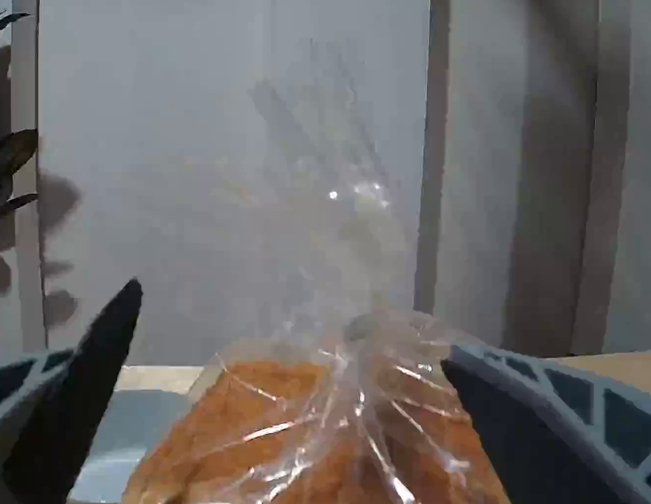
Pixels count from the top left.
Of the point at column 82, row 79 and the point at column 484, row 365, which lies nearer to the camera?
The point at column 484, row 365
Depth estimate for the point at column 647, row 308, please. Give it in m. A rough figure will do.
1.9 metres
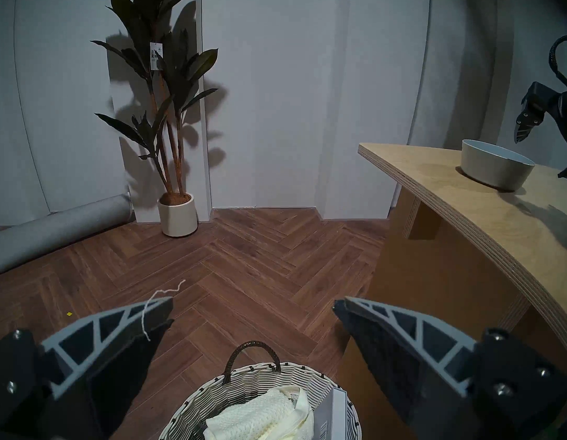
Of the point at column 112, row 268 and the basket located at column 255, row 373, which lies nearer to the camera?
The basket located at column 255, row 373
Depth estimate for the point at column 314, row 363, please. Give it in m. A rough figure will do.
0.9 metres
